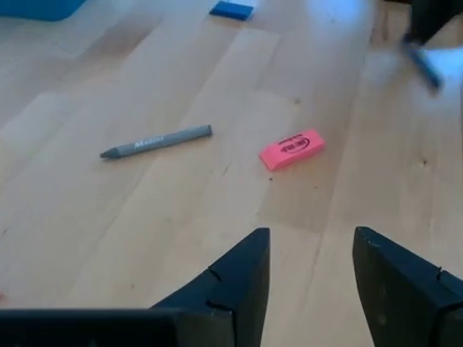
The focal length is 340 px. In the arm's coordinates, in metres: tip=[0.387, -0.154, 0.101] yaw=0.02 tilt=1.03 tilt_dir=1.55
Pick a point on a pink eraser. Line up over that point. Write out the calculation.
Pink eraser: at (287, 151)
Going straight down, the gripper lands at: (285, 341)
Offset right in the picture ≈ 0.001 m
Offset up in the picture ≈ 0.139 m
Picture right, in the arm's axes = (cos(yaw), sin(yaw)) = (cos(0.02), sin(0.02)) = (1.000, 0.020)
Picture up, in the arm's axes = (-sin(yaw), cos(yaw)) = (-0.020, 1.000)
Move = offset right × picture right + offset up × picture up = 0.001 × (1.000, 0.020) + 0.139 × (-0.020, 1.000) = (-0.002, 0.139) m
Goal = tip + move = (0.387, -0.154) + (-0.002, 0.139) = (0.385, -0.015) m
Distance to move = √((-0.002)² + 0.139²) = 0.139 m
Already lined up (within 0.02 m)? 0.139 ≥ 0.02, so no
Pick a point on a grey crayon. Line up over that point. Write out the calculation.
Grey crayon: at (159, 141)
Going straight down, the gripper lands at: (285, 341)
Offset right in the picture ≈ -0.103 m
Offset up in the picture ≈ 0.148 m
Picture right, in the arm's axes = (cos(yaw), sin(yaw)) = (cos(0.02), sin(0.02)) = (1.000, 0.020)
Picture up, in the arm's axes = (-sin(yaw), cos(yaw)) = (-0.020, 1.000)
Move = offset right × picture right + offset up × picture up = -0.103 × (1.000, 0.020) + 0.148 × (-0.020, 1.000) = (-0.106, 0.146) m
Goal = tip + move = (0.387, -0.154) + (-0.106, 0.146) = (0.281, -0.008) m
Distance to move = √((-0.106)² + 0.146²) = 0.180 m
Already lined up (within 0.02 m)? 0.180 ≥ 0.02, so no
